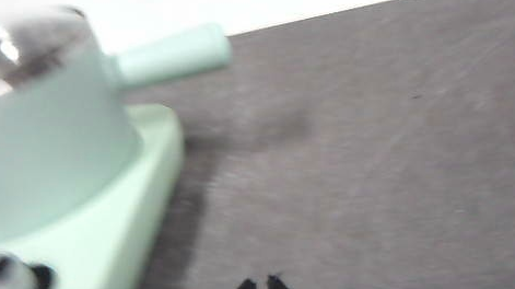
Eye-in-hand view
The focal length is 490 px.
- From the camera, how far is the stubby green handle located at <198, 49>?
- ~12.8 inches.
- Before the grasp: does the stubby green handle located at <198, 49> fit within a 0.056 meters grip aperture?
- Yes.
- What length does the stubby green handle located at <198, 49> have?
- ~3.0 inches.
